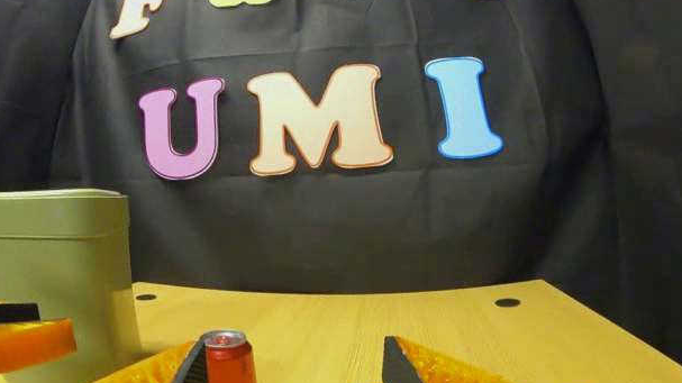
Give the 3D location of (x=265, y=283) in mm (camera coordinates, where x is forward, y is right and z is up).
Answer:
(876, -183, -259)

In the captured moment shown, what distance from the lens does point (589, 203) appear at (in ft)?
2.446

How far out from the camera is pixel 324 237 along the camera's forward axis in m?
0.855

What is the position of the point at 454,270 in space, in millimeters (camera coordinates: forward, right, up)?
(803, 267, -198)

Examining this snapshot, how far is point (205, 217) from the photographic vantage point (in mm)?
908

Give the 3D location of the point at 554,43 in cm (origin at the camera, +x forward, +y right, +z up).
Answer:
(76.3, 56.8, 43.4)

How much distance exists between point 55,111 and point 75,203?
1.034 metres

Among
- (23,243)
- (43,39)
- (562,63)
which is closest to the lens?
(23,243)

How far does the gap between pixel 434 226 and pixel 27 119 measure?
4.084 ft

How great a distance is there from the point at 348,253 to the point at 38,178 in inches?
39.27

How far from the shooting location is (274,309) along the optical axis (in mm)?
710

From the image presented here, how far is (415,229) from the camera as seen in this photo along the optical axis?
2.694 feet

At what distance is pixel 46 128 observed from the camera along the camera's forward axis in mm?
909

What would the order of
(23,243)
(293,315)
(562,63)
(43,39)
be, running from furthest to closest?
(43,39), (562,63), (293,315), (23,243)

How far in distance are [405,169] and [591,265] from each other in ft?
1.817

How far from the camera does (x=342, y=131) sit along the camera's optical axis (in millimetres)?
856

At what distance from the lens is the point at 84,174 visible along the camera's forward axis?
3.142 ft

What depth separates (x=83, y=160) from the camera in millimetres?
961

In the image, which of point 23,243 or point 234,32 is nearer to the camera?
point 23,243

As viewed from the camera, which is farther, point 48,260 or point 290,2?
point 290,2

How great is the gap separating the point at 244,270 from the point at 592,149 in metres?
0.942

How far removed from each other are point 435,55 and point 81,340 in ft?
3.020

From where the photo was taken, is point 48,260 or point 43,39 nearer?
point 48,260
